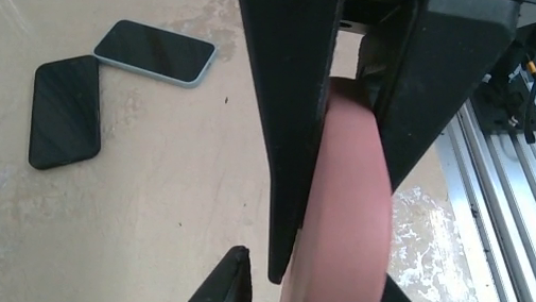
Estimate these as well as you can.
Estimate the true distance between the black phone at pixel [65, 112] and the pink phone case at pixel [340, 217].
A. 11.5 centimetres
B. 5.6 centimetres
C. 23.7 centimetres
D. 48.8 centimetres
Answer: D
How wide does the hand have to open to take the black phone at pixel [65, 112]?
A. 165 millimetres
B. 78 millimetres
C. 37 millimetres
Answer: B
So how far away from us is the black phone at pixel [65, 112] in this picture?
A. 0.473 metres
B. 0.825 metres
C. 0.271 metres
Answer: A
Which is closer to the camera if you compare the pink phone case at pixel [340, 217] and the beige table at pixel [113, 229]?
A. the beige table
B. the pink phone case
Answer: B
